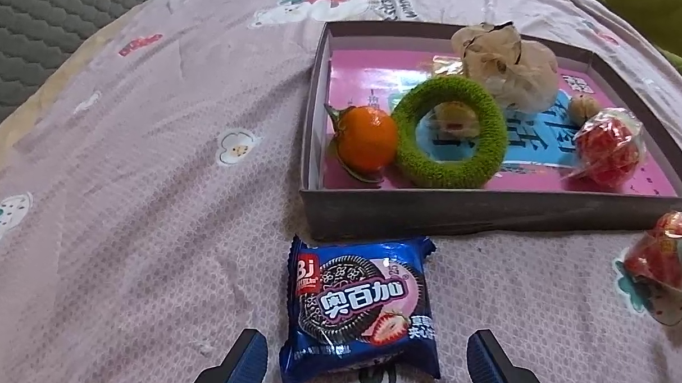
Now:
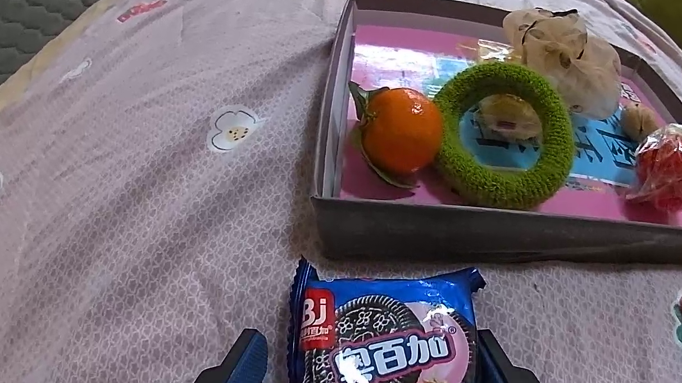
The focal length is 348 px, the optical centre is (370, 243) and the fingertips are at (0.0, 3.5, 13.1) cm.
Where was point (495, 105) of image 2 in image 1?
[445, 111]
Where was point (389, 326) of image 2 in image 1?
[359, 276]
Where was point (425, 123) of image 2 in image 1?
[383, 132]
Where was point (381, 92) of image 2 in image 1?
[349, 110]
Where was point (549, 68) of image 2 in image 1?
[488, 75]
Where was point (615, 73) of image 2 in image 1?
[551, 72]
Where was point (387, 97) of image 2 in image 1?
[353, 114]
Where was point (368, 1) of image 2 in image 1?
[341, 29]
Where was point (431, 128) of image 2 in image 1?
[388, 136]
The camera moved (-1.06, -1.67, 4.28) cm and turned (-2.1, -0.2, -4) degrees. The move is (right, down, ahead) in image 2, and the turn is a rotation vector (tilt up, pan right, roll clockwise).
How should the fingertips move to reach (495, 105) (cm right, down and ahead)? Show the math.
In image 1: (445, 111)
Lens distortion: too large to triangulate
Depth by eye: about 16.2 cm
Right of the camera: about 6.5 cm
Down from the camera: about -7.2 cm
From the fingertips = (right, down, depth) - fingertips = (6.5, -7.2, 16.2) - (0.0, 3.5, 13.1) = (6.5, -10.7, 3.1) cm
Between the fingers? no
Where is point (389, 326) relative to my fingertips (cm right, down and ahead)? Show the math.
In image 1: (359, 276)
Lens distortion: small
Corrected for the turn = (359, 276) rotated by (2.1, 0.2, 4) degrees = (358, 262)
Disparity in y = 262 - 326 = -64 px
Pixels from centre = 262 - 243 = 19 px
Depth = (focal length * move down - pixels from centre * move ahead) / disparity = (348 * (-1.67) - 19 * 4.28) / (-64) = (-581.16 - 81.32) / (-64) = -662.48 / (-64) = 10.4 cm
Right of the camera = (x - centre x) * depth / focal length = (389 - 370) * 10.4 / 348 = 0.6 cm
Down from the camera = (y - centre y) * depth / focal length = (326 - 243) * 10.4 / 348 = 2.5 cm
From the fingertips = (right, down, depth) - fingertips = (0.6, 2.5, 10.4) - (0.0, 3.5, 13.1) = (0.6, -1.0, -2.7) cm
Between the fingers? maybe
